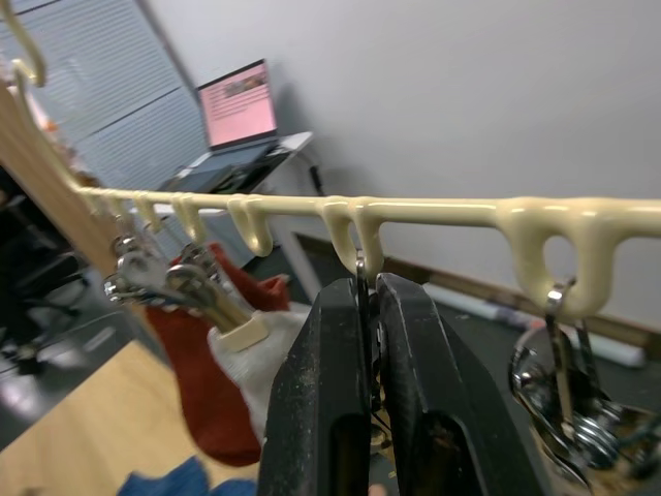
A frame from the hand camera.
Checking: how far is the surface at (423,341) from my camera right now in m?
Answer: Somewhere near 0.070 meters.
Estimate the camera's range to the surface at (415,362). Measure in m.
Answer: The surface at (415,362) sits about 0.065 meters away.
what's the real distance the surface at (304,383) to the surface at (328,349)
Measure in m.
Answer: roughly 0.007 meters
